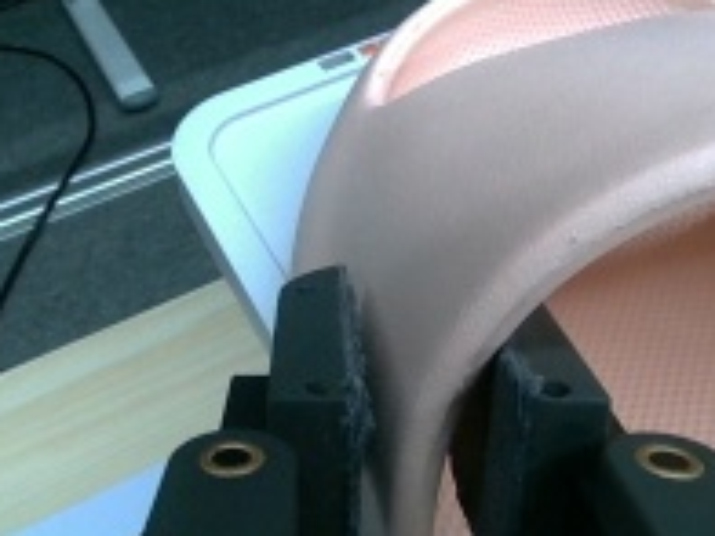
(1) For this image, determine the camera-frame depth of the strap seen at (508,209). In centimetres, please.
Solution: 9.2 cm
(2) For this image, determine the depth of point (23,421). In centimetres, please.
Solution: 36.2 cm
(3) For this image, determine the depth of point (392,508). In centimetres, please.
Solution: 8.9 cm
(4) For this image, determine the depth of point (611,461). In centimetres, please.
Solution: 7.3 cm
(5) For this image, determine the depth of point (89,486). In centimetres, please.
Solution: 34.3 cm
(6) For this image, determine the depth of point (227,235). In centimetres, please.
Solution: 17.8 cm
